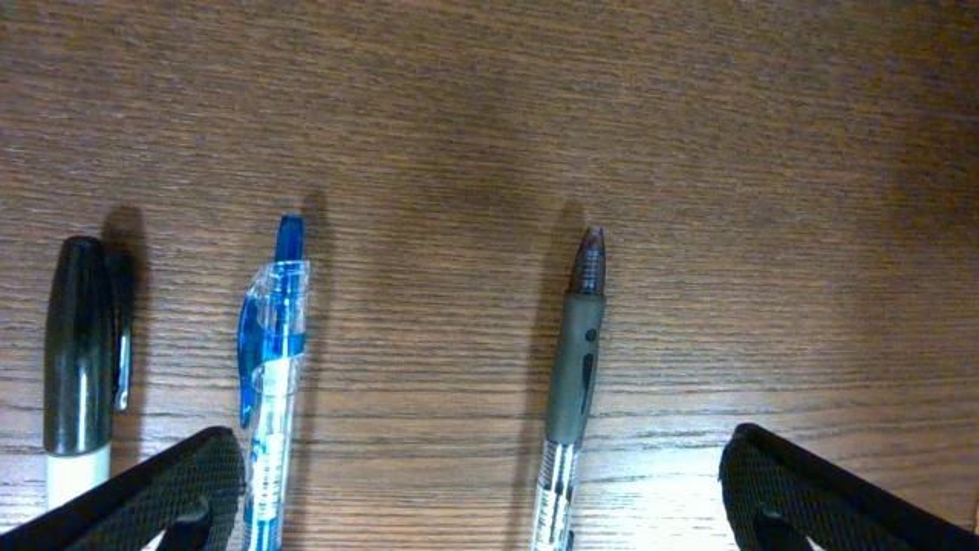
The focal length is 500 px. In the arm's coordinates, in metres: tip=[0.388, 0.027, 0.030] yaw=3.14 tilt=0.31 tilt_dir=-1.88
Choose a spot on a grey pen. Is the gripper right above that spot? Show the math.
Grey pen: at (575, 360)
Where the gripper would land: (472, 377)
Error right in the picture ≈ 0.026 m
Error up in the picture ≈ 0.007 m
Picture right, in the arm's axes = (cos(yaw), sin(yaw)) = (cos(3.14), sin(3.14)) = (-1.000, 0.002)
Picture up, in the arm's axes = (-sin(yaw), cos(yaw)) = (-0.002, -1.000)
Move = error right · picture right + error up · picture up = 0.026 · (-1.000, 0.002) + 0.007 · (-0.002, -1.000) = (-0.026, -0.007) m
New position = tip + move = (0.388, 0.027) + (-0.026, -0.007) = (0.362, 0.020) m
Length of the move = √((-0.026)² + (-0.007)²) = 0.027 m
Lined up (within 0.02 m)? 0.027 ≥ 0.02, so no
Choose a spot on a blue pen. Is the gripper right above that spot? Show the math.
Blue pen: at (273, 311)
Where the gripper would land: (472, 377)
Error right in the picture ≈ -0.047 m
Error up in the picture ≈ 0.021 m
Picture right, in the arm's axes = (cos(yaw), sin(yaw)) = (cos(3.14), sin(3.14)) = (-1.000, 0.002)
Picture up, in the arm's axes = (-sin(yaw), cos(yaw)) = (-0.002, -1.000)
Move = error right · picture right + error up · picture up = -0.047 · (-1.000, 0.002) + 0.021 · (-0.002, -1.000) = (0.047, -0.021) m
New position = tip + move = (0.388, 0.027) + (0.047, -0.021) = (0.435, 0.006) m
Length of the move = √(0.047² + (-0.021)²) = 0.051 m
Lined up (within 0.02 m)? 0.051 ≥ 0.02, so no
